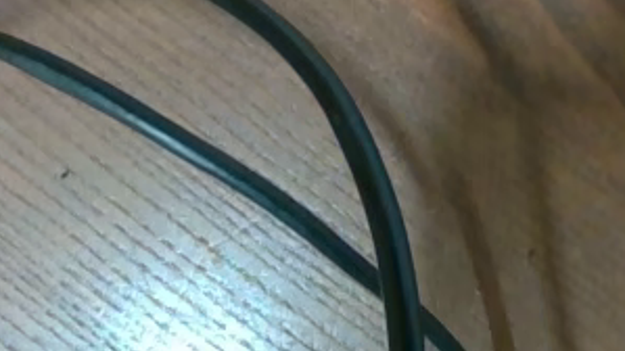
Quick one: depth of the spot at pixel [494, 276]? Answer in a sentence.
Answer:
The depth is 160 millimeters.
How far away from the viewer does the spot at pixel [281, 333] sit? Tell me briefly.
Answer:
167 millimeters or so.
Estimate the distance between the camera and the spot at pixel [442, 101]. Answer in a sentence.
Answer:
It's 160 millimeters away.
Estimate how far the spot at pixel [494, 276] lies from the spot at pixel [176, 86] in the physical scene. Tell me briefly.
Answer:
Just about 88 millimeters.
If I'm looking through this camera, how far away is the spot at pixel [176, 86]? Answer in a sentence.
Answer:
The depth is 168 millimeters.
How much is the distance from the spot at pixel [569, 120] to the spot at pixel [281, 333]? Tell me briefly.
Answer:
approx 87 millimeters
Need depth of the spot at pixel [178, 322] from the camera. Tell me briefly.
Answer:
Around 171 millimeters.
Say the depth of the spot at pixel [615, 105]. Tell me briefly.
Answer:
Somewhere near 154 millimeters.
